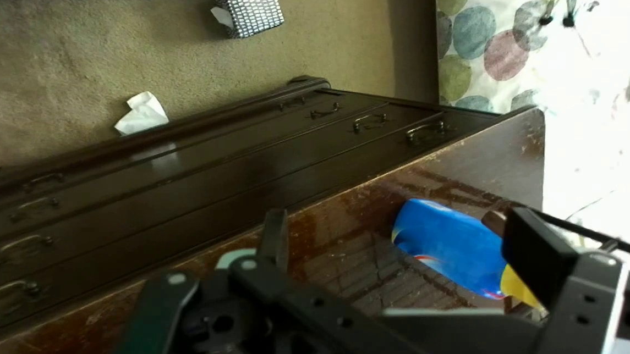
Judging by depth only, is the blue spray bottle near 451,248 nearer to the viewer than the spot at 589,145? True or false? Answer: True.
